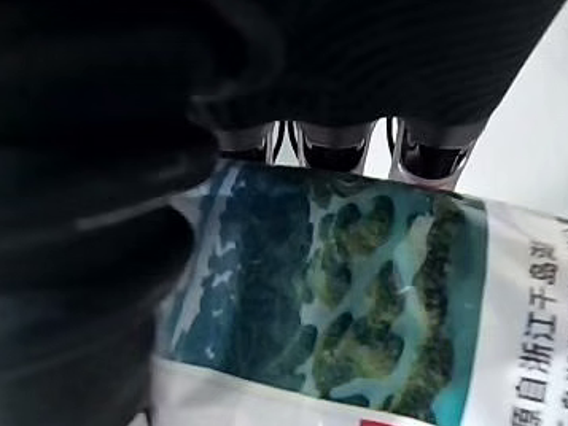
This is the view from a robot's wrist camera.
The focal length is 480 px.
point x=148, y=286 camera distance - 5.8cm
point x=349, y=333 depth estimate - 7.8cm
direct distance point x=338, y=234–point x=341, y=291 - 1.1cm
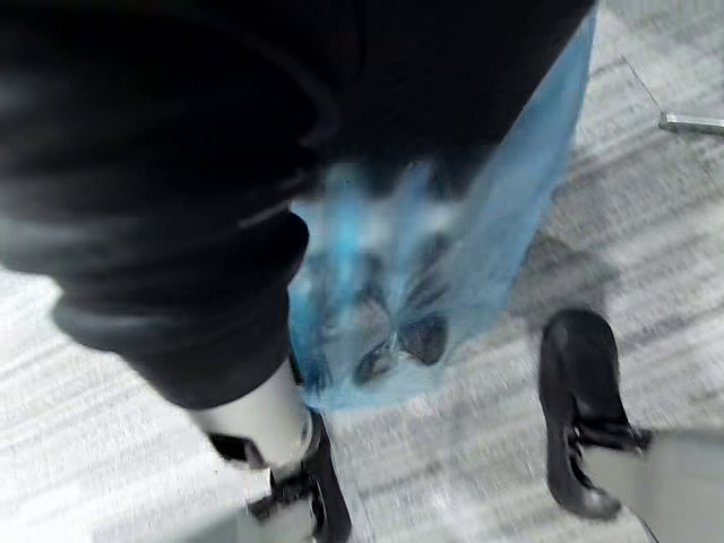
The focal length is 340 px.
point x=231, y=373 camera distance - 14.9cm
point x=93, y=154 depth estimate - 8.2cm
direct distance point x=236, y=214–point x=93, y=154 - 3.7cm
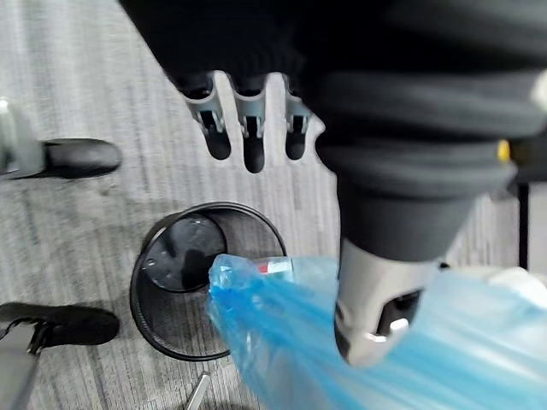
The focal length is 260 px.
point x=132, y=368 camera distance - 51.8cm
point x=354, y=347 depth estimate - 8.2cm
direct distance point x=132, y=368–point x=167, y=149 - 44.8cm
